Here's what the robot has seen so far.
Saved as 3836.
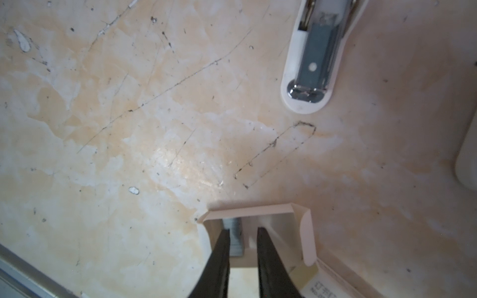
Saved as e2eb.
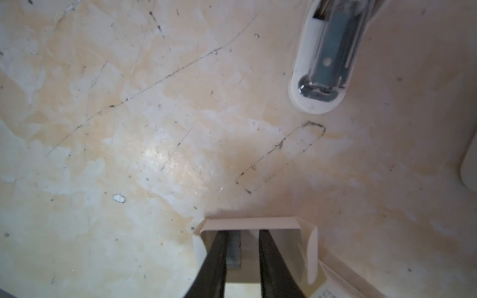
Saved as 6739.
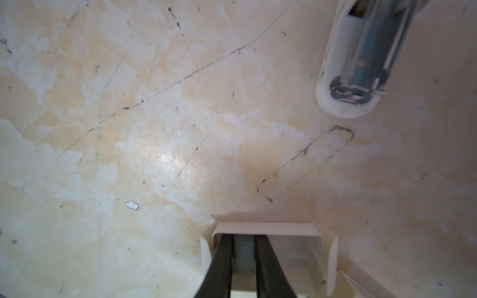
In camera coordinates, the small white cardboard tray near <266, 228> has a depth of 9 cm.
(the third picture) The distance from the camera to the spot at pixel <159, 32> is 8 cm.
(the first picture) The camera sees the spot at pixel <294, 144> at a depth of 10 cm.
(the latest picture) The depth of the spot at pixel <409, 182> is 9 cm.
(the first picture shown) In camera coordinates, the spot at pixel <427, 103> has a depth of 9 cm.
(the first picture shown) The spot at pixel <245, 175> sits 11 cm from the camera.
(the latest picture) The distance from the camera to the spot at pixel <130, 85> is 9 cm.
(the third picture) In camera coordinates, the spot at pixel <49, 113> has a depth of 9 cm.
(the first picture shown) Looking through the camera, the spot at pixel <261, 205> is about 11 cm away.
